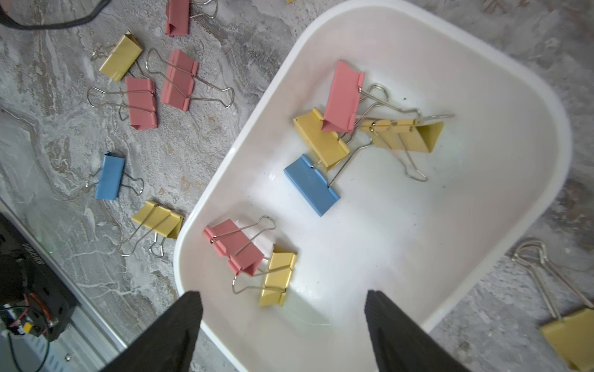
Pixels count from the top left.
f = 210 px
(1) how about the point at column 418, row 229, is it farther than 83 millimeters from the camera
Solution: Yep.
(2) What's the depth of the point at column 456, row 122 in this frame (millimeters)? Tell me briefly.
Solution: Roughly 166 millimeters.
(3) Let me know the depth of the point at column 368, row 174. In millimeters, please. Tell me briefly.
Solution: 185 millimeters from the camera.
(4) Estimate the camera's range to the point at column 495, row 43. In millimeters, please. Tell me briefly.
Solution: 163 millimeters, roughly.
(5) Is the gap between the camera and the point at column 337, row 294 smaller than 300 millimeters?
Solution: Yep.
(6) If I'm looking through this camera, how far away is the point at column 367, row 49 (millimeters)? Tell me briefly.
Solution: It's about 161 millimeters away.
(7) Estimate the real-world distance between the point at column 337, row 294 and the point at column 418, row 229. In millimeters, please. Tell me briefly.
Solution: approx 90 millimeters
